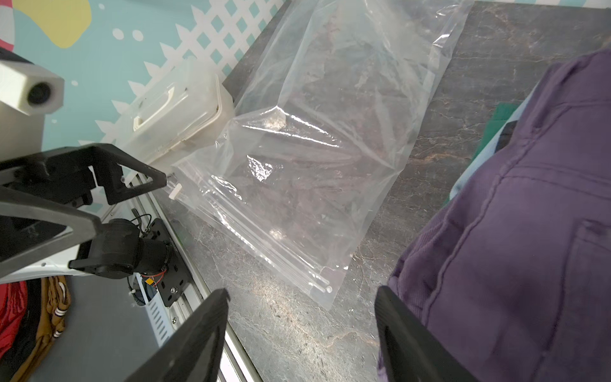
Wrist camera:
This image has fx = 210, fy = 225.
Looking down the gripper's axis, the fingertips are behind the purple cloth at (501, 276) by 0.03 m.
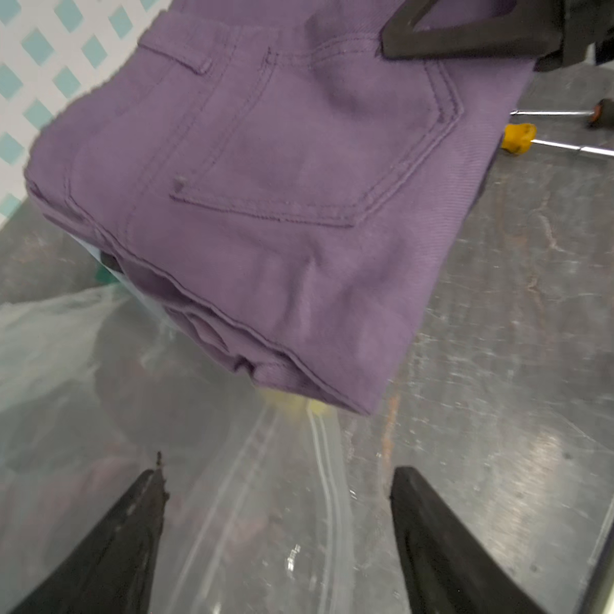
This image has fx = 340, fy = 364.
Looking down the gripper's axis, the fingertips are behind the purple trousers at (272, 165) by 0.14 m.
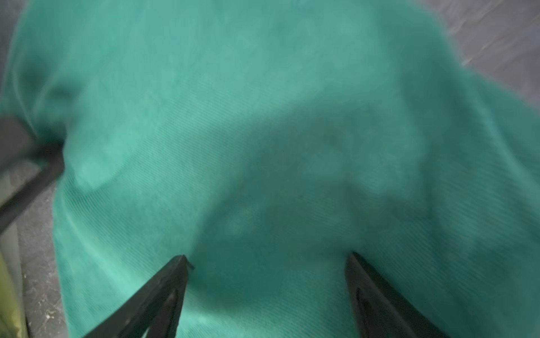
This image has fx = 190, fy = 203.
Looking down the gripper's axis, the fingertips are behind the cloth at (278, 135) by 0.04 m.
